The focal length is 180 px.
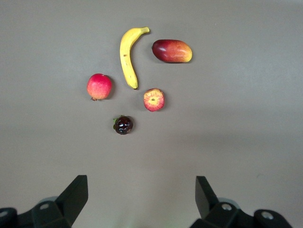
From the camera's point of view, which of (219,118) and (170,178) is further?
(170,178)

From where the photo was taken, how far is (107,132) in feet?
2.098

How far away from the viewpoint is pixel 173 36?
1.893ft

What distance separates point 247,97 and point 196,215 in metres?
0.458

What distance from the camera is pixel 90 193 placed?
2.231ft

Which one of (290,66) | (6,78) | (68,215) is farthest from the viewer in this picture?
(6,78)

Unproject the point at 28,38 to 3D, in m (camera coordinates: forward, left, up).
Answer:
(0.598, 0.411, 0.254)

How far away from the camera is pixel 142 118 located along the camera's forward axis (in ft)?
2.053

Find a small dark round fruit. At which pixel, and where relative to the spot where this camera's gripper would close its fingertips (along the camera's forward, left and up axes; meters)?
(123, 125), offset (0.417, 0.082, 0.034)

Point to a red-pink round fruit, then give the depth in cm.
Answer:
[99,86], 54.7 cm

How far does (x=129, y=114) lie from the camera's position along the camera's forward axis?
626 mm

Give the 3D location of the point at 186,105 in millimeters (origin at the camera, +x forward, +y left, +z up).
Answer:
(611, -111, 36)

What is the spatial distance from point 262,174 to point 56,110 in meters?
0.755

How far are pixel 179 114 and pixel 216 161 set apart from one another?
20.9 centimetres

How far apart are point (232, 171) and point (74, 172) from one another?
0.566 meters

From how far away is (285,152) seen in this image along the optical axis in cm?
62.0

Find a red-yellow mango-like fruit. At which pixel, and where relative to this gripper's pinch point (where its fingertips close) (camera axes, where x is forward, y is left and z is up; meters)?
(171, 51), offset (0.369, -0.064, 0.251)

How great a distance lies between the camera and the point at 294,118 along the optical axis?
1.967ft

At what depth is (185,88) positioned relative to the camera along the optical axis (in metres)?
0.603
